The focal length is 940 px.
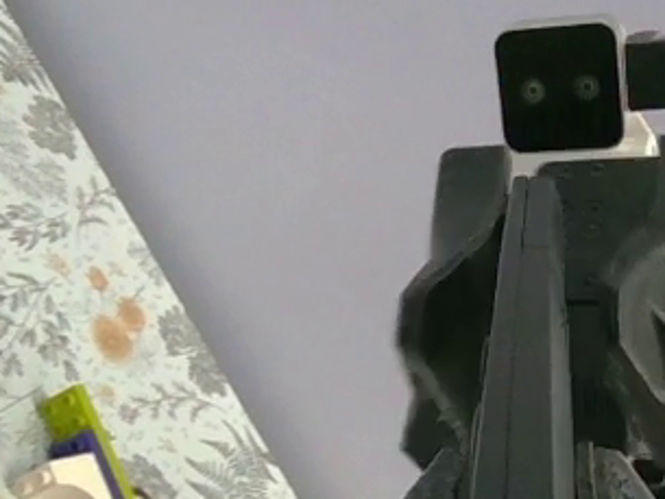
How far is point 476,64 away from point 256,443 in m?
0.39

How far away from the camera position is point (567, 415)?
12.1 centimetres

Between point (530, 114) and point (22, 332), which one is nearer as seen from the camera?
point (530, 114)

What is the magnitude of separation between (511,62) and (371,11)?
0.53 metres

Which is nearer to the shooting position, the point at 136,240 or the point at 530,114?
the point at 530,114

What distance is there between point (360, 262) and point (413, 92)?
15.6 cm

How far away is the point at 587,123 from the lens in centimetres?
30.7

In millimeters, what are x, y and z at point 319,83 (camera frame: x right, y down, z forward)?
(-7, -140, 844)

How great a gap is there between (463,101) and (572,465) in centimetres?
70.0

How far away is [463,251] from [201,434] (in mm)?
632

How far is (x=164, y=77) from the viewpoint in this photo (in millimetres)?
893

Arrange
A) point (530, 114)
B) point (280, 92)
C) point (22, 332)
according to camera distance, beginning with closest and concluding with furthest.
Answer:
point (530, 114) → point (22, 332) → point (280, 92)

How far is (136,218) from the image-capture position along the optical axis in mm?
917

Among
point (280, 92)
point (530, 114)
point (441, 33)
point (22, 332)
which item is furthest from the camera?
point (280, 92)

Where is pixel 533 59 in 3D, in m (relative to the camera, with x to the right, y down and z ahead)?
(0.065, -0.062, 0.307)

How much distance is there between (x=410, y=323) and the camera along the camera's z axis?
0.640 ft

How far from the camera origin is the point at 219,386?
0.87 m

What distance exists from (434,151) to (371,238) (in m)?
0.10

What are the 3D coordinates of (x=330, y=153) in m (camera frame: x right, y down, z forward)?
(0.002, -0.082, 0.850)

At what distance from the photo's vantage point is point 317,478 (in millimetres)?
900

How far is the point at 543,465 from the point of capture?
0.10 metres

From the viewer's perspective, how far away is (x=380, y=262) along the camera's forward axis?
850mm

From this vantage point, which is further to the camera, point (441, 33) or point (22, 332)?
point (441, 33)
